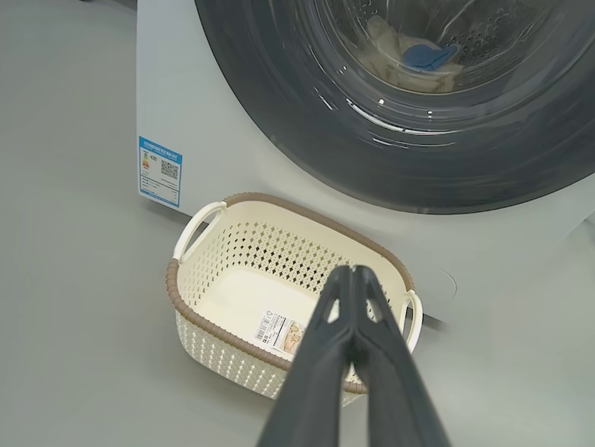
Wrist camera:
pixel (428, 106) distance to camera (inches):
17.6
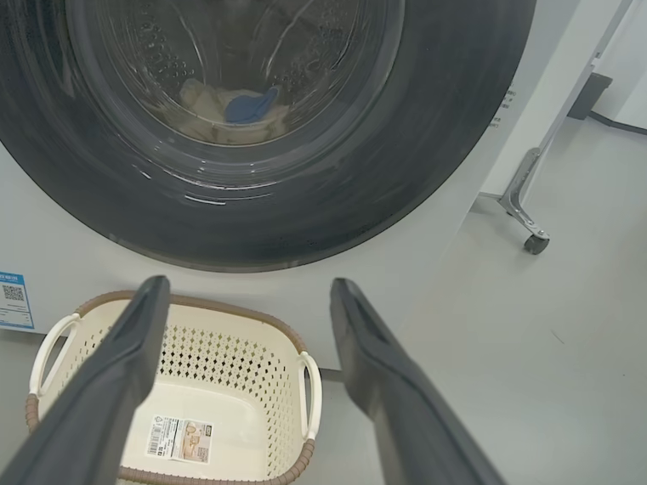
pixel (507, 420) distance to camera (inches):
29.1
